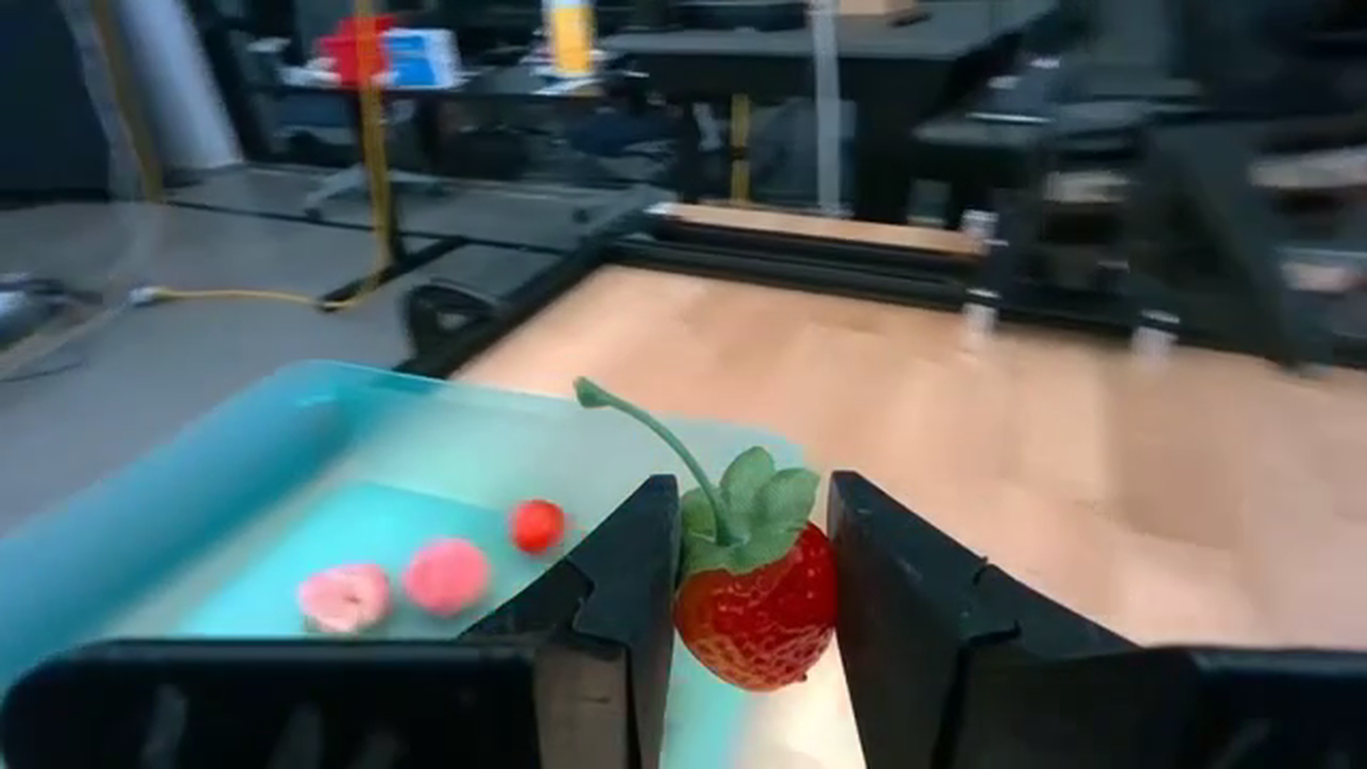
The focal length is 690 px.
Input: Given the strawberry at x=757, y=565, is the fruit at x=539, y=515 left or right of it in the image?
Output: left
Input: With the gripper camera view in mind, would the fruit at x=539, y=515 be narrower than 5 cm?
Output: yes
Input: Depth from the camera, the fruit at x=539, y=515 as reference: is the strawberry at x=757, y=565 farther or closer?
Output: closer
